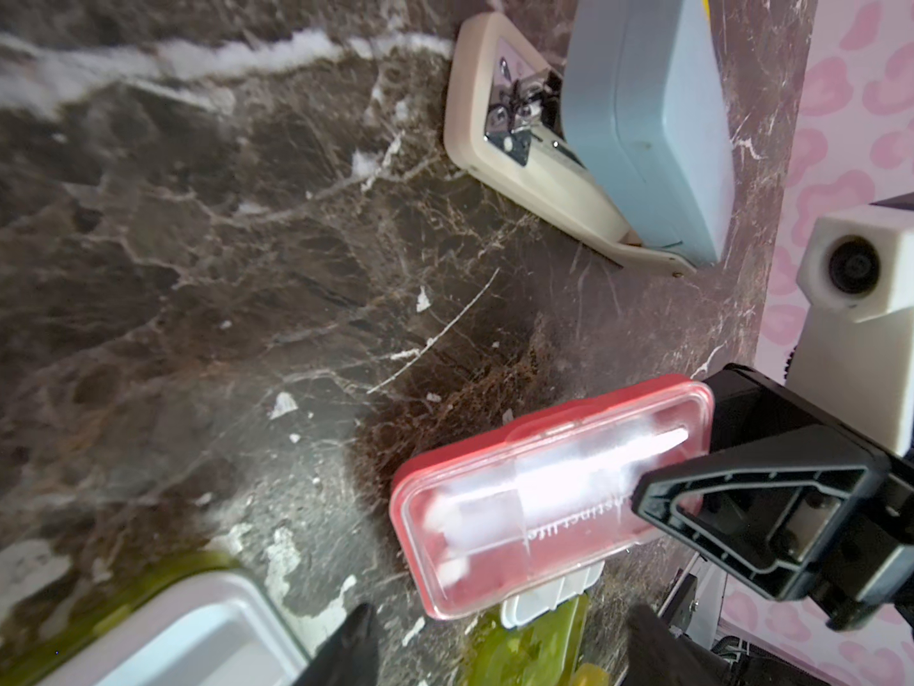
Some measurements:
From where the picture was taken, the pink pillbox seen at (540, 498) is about 148 mm away.
